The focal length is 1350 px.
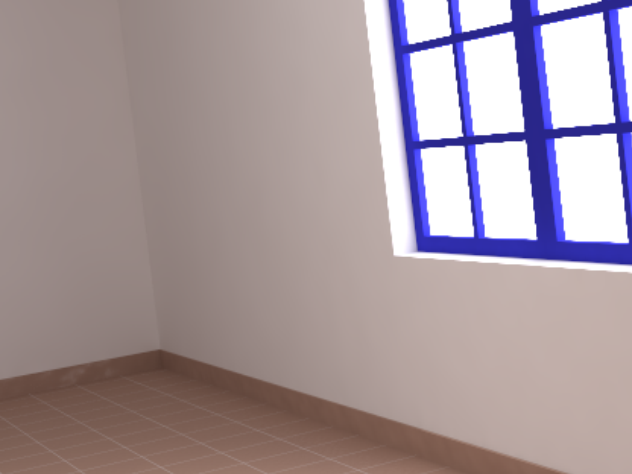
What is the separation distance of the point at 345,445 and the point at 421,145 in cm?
120

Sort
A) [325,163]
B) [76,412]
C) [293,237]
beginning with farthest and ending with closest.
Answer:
[76,412] > [293,237] > [325,163]

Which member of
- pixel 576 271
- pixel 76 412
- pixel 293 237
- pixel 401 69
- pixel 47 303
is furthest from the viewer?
pixel 47 303

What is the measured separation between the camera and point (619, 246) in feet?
12.1

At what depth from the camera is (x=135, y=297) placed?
750 cm

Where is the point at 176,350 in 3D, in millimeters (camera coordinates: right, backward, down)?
(-720, -7285, 590)

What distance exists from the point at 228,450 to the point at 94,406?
1.52 metres

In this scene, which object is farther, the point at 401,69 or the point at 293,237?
the point at 293,237

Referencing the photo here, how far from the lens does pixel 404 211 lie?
4.78 m

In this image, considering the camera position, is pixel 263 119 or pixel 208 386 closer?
pixel 263 119

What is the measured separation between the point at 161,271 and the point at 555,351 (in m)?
3.77

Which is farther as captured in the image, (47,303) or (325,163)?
(47,303)

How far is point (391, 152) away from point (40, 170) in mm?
3049

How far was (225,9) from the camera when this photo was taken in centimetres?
595

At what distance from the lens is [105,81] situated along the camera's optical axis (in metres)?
7.41

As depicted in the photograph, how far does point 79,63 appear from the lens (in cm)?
735

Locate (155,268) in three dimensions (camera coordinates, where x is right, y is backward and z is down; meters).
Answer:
(-0.85, -7.44, 0.16)

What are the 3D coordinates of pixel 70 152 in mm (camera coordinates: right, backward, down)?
(-1288, -7343, -452)

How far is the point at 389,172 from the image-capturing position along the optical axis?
4.75 m

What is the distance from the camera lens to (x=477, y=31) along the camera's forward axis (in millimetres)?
4213

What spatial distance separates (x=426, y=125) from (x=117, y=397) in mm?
2690

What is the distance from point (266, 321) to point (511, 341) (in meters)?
2.07

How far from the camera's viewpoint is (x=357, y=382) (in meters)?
5.21
